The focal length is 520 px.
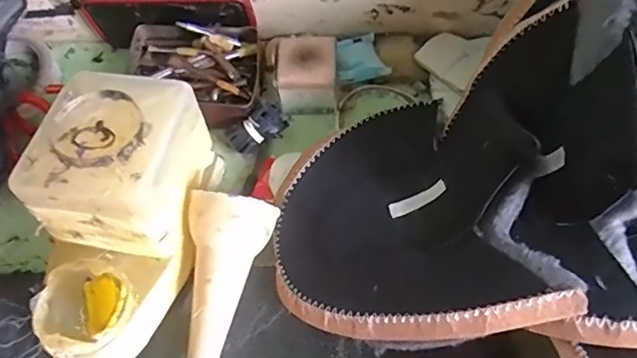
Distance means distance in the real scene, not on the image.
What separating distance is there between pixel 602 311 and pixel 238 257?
0.252 metres

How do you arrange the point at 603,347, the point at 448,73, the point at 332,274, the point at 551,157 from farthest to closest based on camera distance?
1. the point at 448,73
2. the point at 332,274
3. the point at 551,157
4. the point at 603,347

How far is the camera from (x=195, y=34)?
525mm

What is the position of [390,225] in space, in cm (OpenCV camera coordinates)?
(5.7, 3.6, 40.5)

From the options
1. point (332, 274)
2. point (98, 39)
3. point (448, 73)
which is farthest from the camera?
point (98, 39)

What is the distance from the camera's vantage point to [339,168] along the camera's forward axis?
1.466 feet

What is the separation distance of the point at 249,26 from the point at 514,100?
0.862 feet

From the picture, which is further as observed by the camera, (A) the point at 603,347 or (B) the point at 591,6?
(B) the point at 591,6

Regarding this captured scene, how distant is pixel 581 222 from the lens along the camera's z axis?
0.337 meters

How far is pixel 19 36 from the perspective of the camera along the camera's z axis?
550mm

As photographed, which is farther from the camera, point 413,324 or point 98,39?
point 98,39

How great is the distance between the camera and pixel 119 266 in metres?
0.404

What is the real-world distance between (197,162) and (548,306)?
0.281m

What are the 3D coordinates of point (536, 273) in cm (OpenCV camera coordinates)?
(14.0, 6.1, 33.2)

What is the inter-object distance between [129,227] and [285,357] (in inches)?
6.24

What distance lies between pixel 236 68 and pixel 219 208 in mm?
182

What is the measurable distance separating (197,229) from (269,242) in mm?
62

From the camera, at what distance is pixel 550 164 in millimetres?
355

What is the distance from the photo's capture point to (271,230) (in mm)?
414

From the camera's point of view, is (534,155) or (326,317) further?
(326,317)

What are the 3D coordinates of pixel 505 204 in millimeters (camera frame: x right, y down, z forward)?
(129, 18, 358)

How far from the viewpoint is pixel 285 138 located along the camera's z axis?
501 mm

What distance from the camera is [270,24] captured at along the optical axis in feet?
1.769
